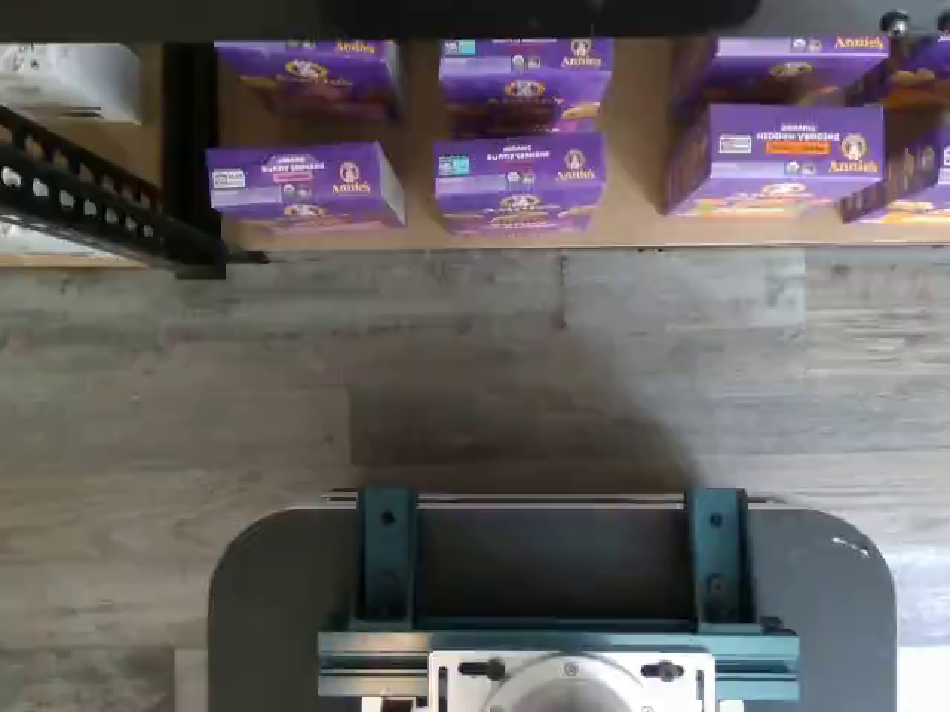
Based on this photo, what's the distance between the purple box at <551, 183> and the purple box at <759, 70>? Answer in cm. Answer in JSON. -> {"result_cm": 20.5}
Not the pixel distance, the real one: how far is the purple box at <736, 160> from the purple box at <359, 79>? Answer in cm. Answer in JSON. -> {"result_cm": 34.0}
